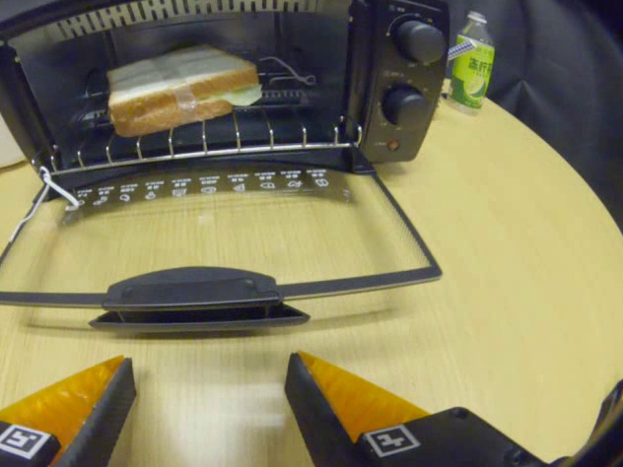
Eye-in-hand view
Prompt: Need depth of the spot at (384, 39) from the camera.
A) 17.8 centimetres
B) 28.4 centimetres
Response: A)

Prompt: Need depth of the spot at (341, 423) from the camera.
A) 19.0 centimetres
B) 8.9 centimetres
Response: B)

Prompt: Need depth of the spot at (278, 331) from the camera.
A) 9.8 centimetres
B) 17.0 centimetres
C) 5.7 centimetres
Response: B)

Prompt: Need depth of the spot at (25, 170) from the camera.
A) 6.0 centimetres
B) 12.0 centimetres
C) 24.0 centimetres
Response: C)

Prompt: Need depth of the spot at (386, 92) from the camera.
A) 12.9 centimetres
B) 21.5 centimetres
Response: B)

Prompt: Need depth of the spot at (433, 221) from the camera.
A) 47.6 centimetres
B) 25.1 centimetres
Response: B)

